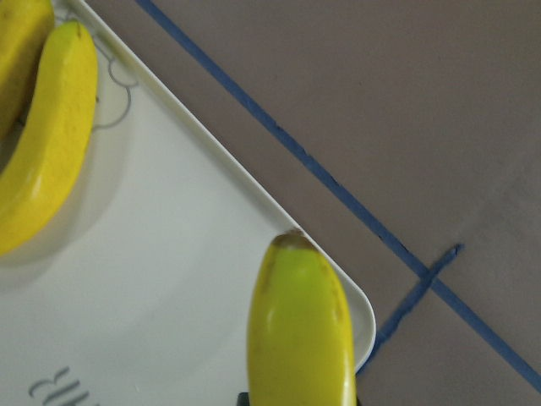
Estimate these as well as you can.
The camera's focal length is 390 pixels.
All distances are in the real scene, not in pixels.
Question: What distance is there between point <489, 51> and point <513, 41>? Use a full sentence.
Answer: The direct distance between point <489, 51> and point <513, 41> works out to 28 mm.

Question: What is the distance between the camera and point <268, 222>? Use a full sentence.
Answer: The camera sees point <268, 222> at a depth of 299 mm.

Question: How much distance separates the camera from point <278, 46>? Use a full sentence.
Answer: The z-distance from the camera to point <278, 46> is 338 mm.

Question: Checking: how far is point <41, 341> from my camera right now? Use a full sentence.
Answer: Point <41, 341> lies at roughly 269 mm from the camera.

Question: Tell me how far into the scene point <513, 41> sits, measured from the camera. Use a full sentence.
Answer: Point <513, 41> lies at roughly 362 mm from the camera.

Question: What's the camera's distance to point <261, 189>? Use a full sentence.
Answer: Along the camera's viewing axis, point <261, 189> is 304 mm out.

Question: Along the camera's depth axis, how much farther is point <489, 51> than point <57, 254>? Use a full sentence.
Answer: The depth of point <489, 51> exceeds that of point <57, 254> by 78 mm.

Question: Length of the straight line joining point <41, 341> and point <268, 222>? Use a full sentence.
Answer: Point <41, 341> and point <268, 222> are 177 mm apart.

